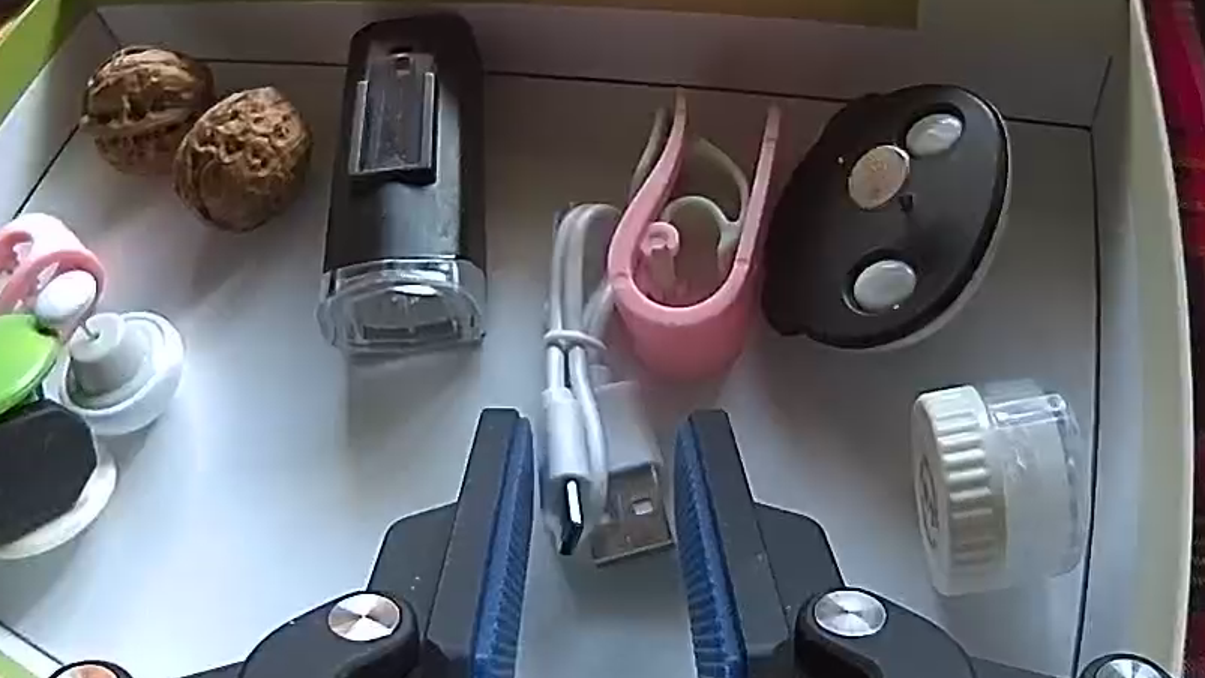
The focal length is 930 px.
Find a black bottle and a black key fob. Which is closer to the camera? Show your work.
Black bottle: pixel (402, 177), depth ≈ 15.1 cm
Black key fob: pixel (887, 215), depth ≈ 13.1 cm
Comparison: 13.1 < 15.1
Answer: black key fob
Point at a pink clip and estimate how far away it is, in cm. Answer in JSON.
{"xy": [692, 252], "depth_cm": 14.4}
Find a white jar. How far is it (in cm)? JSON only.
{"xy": [992, 492], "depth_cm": 9.6}
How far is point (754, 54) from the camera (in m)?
0.166
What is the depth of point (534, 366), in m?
0.150
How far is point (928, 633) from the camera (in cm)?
7.4
